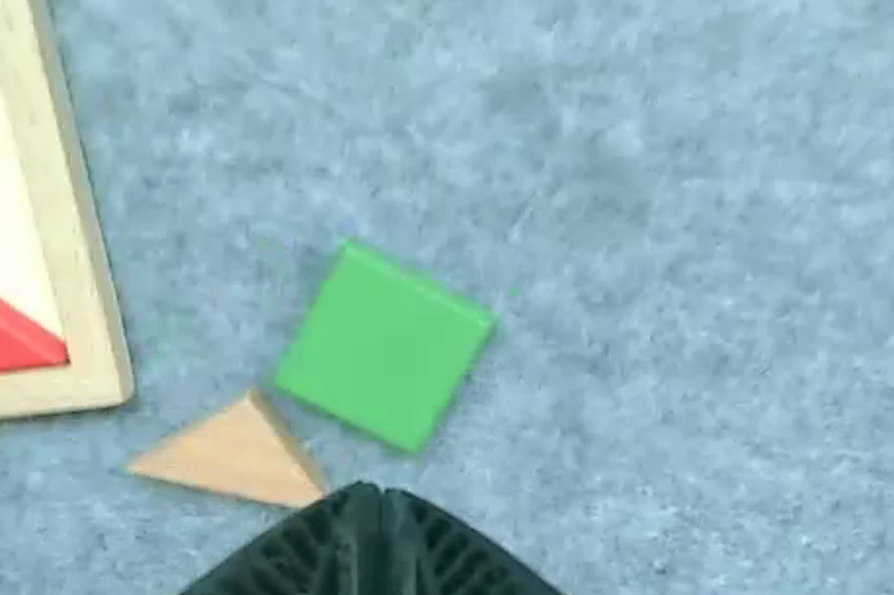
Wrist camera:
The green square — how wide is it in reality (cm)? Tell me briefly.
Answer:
Best guess: 3.4 cm.
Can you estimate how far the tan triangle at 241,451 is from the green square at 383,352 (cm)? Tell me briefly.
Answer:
3.8 cm or so.
